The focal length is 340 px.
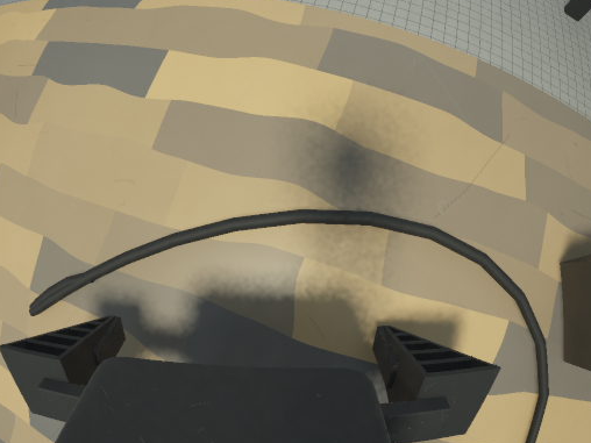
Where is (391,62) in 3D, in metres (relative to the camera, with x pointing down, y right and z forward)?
(-0.078, 0.048, 0.153)

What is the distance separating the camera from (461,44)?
94.4cm

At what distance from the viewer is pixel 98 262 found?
0.144 metres

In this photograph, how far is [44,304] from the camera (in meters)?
0.137

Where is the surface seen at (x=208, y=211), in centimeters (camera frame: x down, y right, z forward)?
(-0.5, -3.7, 14.6)

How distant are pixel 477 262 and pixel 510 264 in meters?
0.021

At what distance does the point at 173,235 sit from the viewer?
0.457ft

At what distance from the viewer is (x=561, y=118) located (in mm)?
147

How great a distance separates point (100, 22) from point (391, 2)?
1106 mm

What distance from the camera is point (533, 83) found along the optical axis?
0.923 meters

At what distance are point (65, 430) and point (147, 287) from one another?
3.76 inches

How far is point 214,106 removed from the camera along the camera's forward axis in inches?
5.99

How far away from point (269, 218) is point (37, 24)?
223 mm

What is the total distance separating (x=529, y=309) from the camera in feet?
0.426

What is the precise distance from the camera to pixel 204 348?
138mm

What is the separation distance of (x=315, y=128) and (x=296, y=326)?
86 millimetres

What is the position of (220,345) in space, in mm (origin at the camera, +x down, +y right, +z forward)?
(53, -32, 138)

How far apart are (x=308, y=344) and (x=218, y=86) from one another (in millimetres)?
125
